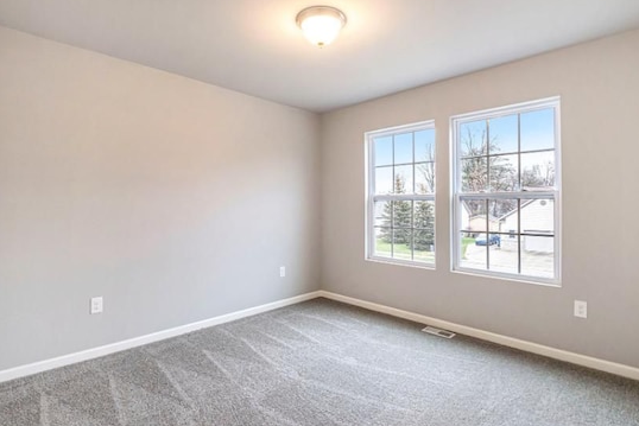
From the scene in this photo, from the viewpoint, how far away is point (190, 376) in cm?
257

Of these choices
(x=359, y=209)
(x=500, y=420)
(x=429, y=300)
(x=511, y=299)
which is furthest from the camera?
(x=359, y=209)

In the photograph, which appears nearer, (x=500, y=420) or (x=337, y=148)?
(x=500, y=420)

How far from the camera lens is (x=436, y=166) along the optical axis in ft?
11.9

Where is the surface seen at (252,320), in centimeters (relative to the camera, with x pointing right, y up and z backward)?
(-69, -110, -374)

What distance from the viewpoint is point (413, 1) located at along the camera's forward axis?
7.09ft

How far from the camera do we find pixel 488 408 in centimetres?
218

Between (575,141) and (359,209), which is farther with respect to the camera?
(359,209)

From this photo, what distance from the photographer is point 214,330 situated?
11.4 ft

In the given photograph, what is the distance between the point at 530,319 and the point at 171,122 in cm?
353

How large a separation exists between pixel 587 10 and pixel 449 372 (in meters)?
2.56

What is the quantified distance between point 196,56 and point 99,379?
250 centimetres

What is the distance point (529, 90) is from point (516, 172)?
0.68m

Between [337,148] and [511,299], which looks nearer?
[511,299]

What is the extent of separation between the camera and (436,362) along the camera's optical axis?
2.80m

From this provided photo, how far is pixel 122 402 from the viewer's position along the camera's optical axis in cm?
223

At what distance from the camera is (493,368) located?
2.69 metres

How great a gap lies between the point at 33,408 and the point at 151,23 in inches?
98.5

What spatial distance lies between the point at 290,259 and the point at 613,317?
3.03 metres

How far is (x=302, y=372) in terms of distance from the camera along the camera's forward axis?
8.72 feet

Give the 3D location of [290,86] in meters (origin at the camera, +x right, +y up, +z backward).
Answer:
(-0.29, 1.28, -3.64)

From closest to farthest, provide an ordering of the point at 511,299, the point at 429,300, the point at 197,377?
the point at 197,377 → the point at 511,299 → the point at 429,300

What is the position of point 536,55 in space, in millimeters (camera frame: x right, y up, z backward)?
(1739, 1269, -2893)
